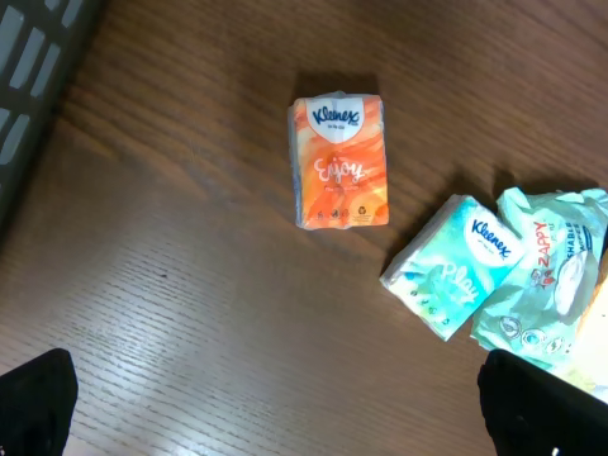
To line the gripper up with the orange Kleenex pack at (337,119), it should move 3.6 cm right and 2.6 cm up.
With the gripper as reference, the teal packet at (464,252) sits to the right.
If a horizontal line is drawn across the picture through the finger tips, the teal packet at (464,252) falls above it.
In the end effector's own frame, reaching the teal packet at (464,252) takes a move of 11.1 cm right, 4.5 cm down and 13.7 cm forward.
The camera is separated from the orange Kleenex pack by 23.0 cm.
